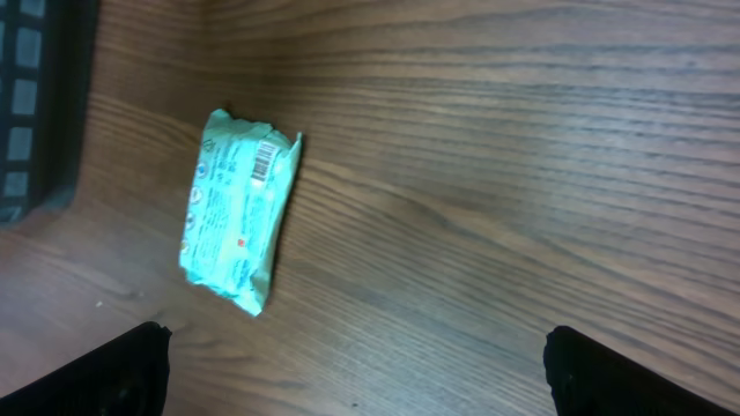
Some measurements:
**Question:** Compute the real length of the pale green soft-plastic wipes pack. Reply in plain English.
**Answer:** That's around 0.125 meters.

